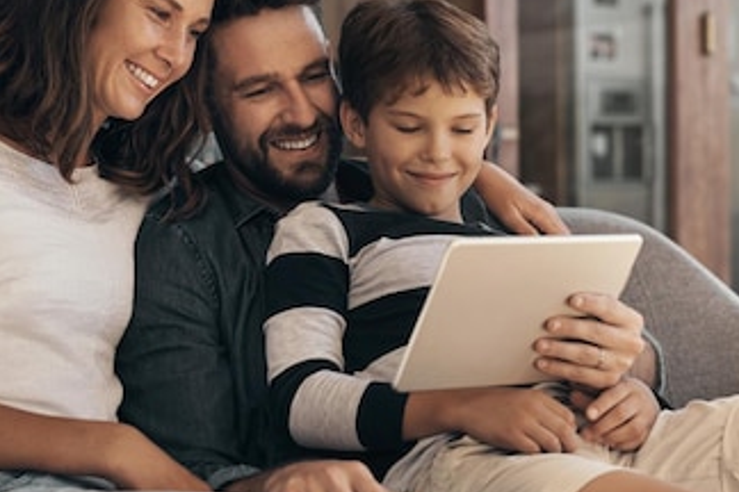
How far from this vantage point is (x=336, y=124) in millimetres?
2314

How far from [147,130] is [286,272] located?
0.25 meters

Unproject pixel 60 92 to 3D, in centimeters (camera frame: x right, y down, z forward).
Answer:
(-33, -16, 201)

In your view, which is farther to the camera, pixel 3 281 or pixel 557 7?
pixel 557 7

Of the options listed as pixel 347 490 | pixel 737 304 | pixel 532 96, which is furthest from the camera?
pixel 532 96

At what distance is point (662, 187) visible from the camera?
4746 millimetres

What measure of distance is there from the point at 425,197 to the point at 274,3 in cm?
31

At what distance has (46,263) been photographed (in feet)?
6.36

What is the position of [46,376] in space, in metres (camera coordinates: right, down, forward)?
(-0.33, 0.13, 1.91)

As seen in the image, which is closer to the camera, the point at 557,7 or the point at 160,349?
the point at 160,349

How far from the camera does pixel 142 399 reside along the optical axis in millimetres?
2076

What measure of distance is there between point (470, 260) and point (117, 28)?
531mm

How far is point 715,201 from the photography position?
188 inches

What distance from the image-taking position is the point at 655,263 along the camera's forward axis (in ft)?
8.78

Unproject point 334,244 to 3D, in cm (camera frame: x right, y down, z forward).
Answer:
(-4, 0, 214)

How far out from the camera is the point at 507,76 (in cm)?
445

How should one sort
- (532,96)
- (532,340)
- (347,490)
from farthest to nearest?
(532,96) > (532,340) > (347,490)

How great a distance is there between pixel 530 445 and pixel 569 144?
9.25ft

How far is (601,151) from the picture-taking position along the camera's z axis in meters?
4.69

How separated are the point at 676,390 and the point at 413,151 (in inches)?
25.9

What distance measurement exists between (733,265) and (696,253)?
17cm

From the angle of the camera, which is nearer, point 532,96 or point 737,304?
point 737,304

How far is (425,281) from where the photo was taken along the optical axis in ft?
6.87
